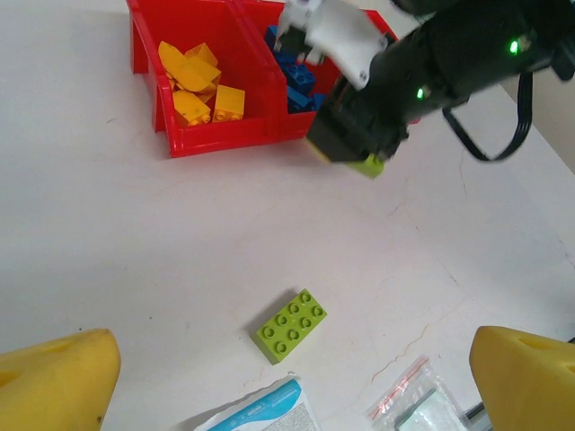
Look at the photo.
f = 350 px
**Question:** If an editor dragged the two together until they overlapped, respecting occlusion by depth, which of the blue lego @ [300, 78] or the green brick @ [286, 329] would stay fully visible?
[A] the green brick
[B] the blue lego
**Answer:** A

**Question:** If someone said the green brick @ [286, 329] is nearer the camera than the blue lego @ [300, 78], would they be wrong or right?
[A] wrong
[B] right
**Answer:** B

